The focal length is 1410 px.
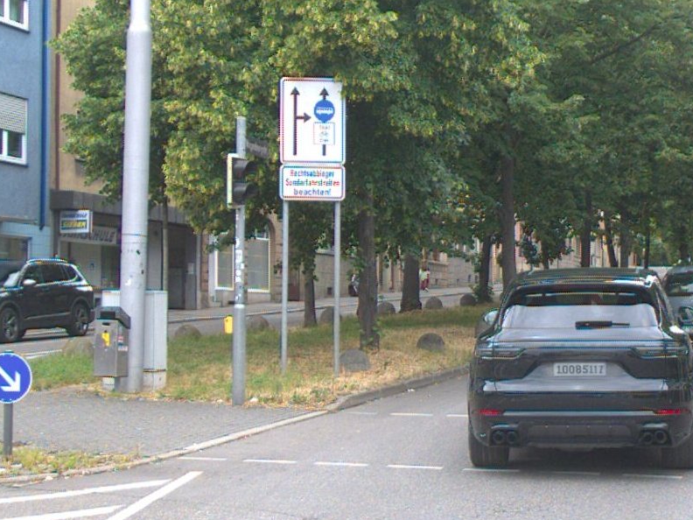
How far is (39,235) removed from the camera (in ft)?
128

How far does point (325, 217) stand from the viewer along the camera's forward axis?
2310cm

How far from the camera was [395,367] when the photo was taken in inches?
838

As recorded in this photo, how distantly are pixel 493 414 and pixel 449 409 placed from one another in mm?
5945

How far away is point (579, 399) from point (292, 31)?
10341 mm

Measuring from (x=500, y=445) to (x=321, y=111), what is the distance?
29.7 ft

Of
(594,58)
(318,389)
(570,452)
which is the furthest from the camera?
(594,58)

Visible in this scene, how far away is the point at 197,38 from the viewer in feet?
66.4

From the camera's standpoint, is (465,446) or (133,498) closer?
(133,498)

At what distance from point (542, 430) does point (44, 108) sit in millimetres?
30275

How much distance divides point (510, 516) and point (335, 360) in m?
12.5

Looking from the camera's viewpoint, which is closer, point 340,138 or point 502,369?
point 502,369

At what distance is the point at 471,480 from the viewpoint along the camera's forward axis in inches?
448

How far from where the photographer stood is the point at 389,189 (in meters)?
21.8

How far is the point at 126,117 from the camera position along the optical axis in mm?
22047

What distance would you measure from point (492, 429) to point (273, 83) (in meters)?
9.49

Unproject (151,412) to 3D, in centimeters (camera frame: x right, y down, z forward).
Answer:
(-226, 170, 1669)

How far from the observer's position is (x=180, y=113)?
2031 cm

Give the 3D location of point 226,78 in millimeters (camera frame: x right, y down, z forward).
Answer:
(-1654, -2396, 19847)

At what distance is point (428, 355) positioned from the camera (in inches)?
892

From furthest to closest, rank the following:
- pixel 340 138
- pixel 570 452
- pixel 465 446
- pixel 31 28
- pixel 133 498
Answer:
1. pixel 31 28
2. pixel 340 138
3. pixel 465 446
4. pixel 570 452
5. pixel 133 498

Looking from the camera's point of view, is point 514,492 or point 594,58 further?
point 594,58

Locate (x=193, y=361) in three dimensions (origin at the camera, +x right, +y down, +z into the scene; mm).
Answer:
(-2267, 1436, 21346)
